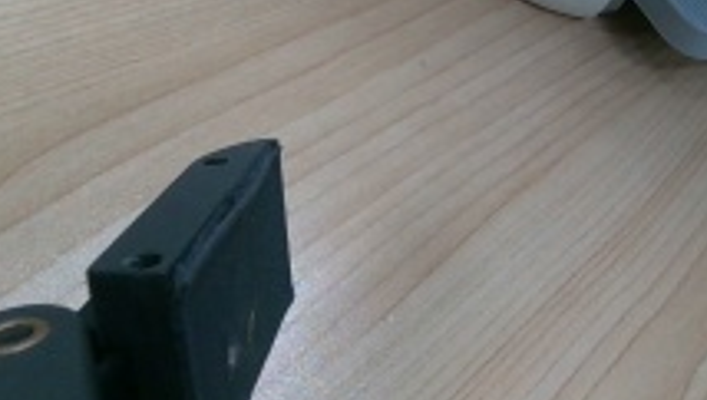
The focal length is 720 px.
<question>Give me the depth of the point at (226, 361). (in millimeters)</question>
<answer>Around 88 millimeters</answer>
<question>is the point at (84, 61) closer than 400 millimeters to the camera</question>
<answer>Yes</answer>
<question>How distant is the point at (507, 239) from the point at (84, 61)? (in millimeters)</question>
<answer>Around 113 millimeters</answer>
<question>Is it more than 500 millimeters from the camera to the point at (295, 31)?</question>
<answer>No</answer>
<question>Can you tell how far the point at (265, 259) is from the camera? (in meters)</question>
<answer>Around 0.103 meters</answer>
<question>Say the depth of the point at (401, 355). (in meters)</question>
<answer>Around 0.160 meters</answer>
